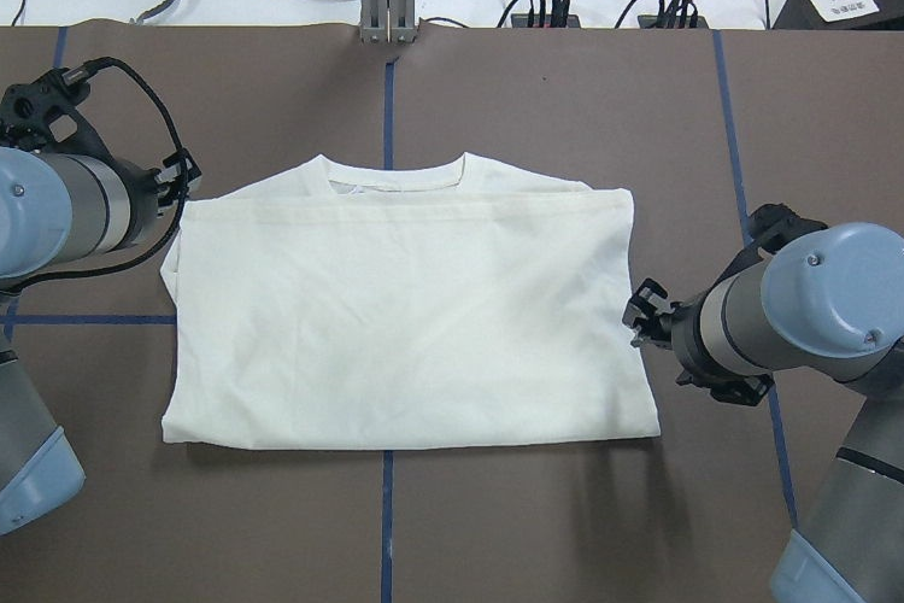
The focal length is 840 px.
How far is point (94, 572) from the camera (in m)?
0.80
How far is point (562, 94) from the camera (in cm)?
101.7
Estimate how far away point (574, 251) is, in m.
0.90
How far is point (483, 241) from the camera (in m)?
0.93
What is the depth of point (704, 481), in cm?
84.5
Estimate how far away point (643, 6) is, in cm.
118.4
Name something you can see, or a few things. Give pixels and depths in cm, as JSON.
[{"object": "aluminium frame post", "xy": [387, 15], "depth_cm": 99.3}]
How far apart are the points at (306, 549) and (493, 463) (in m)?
0.20
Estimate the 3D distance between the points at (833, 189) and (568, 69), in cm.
34.1
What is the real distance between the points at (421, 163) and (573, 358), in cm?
30.1
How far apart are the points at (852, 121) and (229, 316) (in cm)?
76.5
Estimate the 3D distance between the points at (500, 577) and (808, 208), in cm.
55.5
